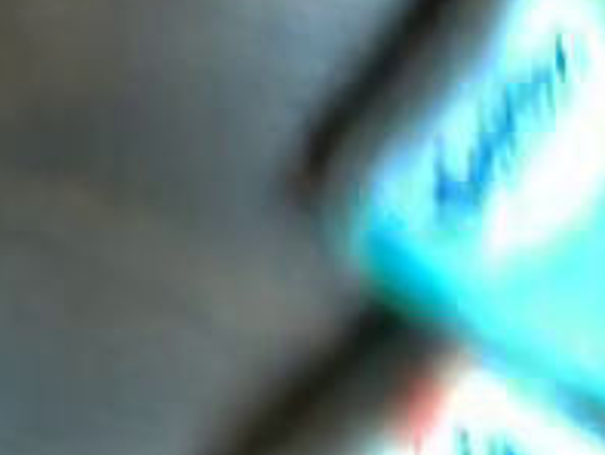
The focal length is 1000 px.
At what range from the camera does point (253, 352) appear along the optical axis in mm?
176

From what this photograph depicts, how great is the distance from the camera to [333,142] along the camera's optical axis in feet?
0.547

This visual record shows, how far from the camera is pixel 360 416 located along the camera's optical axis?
0.169 m

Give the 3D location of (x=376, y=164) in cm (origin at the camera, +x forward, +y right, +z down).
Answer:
(15.0, 1.0, -0.9)

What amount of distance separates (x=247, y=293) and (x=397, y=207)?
3.8 cm

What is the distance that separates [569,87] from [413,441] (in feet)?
0.181

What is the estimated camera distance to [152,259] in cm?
16.8

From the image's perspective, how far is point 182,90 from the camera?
6.30 inches

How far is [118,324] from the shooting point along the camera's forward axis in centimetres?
17.1

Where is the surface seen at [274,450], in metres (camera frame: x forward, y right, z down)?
(0.183, -0.006, 0.040)

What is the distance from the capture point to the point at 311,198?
0.169 meters

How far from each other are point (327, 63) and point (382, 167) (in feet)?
0.078

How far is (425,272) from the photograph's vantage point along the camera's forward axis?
0.147 m

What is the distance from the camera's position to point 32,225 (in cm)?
16.3

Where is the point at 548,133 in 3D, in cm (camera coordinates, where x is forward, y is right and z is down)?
(14.2, 3.1, -1.2)

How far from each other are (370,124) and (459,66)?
20 millimetres

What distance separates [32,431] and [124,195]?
48mm

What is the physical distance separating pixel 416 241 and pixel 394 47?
35 mm
